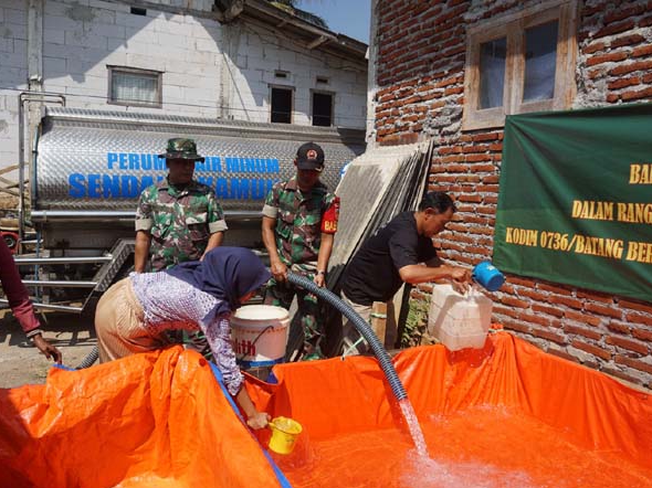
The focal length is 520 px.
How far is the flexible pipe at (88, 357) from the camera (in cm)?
325.4
